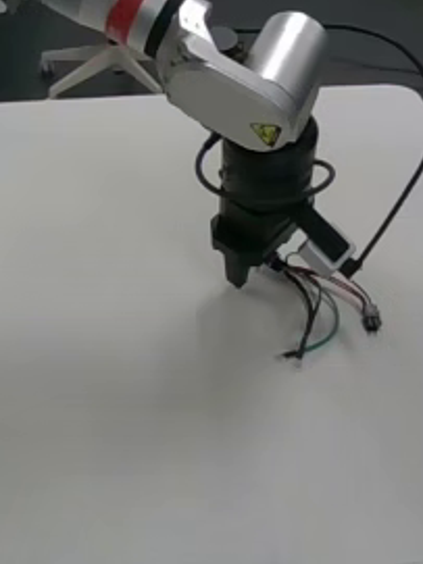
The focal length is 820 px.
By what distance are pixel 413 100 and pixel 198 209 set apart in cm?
46.1

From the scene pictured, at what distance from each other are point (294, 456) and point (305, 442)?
0.060 feet

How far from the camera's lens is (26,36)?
12.164ft

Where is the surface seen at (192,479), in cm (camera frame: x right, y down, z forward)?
(-1.4, 15.6, 66.6)

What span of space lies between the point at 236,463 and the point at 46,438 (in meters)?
0.162

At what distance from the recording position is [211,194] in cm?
104.0

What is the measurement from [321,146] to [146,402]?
0.542m

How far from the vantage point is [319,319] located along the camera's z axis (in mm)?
825

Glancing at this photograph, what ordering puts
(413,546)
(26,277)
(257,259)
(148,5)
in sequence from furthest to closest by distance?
(26,277), (257,259), (148,5), (413,546)

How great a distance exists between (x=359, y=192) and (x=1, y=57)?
2840 mm

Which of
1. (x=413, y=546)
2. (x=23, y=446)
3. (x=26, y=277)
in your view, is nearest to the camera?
(x=413, y=546)

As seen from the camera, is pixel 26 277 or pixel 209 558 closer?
pixel 209 558

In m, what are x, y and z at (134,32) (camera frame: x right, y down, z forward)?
(-0.062, -0.202, 0.655)

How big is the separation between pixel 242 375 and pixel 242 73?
11.06 inches

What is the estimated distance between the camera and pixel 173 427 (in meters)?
0.715

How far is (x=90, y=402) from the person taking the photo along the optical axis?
0.745 m

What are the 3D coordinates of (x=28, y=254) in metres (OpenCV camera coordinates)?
(-0.205, -0.032, 0.945)

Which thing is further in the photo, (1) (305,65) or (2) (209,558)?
(1) (305,65)

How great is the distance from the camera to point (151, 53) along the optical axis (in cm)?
66.4

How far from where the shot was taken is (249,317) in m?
0.834

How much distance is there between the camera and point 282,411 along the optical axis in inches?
28.48

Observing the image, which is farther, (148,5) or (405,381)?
(405,381)

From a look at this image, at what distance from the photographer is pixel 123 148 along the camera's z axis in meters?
1.160
